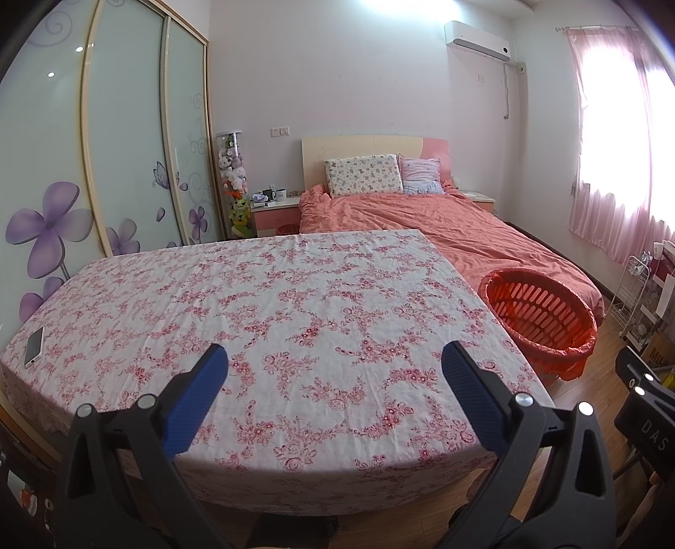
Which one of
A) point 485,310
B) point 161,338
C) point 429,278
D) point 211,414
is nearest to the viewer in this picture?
point 211,414

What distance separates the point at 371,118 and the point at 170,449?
2.635m

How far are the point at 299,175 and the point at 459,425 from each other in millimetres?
2450

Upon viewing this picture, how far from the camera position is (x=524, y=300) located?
50.1 centimetres

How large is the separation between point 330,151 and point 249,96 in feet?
3.171

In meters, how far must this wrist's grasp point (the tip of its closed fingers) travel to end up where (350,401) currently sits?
0.157

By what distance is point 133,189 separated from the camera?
102.7cm

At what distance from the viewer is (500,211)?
9.034 feet

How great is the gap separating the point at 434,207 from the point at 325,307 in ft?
5.699

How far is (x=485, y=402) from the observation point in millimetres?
72

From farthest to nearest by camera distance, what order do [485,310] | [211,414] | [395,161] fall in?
[395,161] > [485,310] > [211,414]

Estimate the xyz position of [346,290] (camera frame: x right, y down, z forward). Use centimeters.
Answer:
(1.8, 2.4, 43.9)

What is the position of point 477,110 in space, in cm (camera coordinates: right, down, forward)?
(157.0, -184.2, 212.0)

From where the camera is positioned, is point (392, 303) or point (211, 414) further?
point (392, 303)

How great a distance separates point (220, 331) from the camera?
0.353 m

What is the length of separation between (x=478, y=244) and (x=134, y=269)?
149.6cm

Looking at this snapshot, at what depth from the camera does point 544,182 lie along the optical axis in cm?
207.1

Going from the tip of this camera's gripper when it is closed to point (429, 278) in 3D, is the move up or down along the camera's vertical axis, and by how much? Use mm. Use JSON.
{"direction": "up", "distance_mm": 31}

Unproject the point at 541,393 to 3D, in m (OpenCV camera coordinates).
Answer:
(0.251, 0.143, 0.216)

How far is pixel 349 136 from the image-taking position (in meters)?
2.150

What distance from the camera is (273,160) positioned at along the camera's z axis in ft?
7.349

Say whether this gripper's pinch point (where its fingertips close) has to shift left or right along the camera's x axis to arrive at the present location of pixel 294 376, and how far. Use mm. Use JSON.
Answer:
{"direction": "left", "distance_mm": 49}

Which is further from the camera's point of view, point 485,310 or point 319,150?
point 319,150

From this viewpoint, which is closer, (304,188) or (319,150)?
(319,150)

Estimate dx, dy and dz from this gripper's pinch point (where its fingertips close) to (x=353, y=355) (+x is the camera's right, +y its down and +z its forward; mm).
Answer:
(21, 64, 180)

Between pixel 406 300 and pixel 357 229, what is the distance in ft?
3.468

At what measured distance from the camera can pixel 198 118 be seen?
1.737 meters
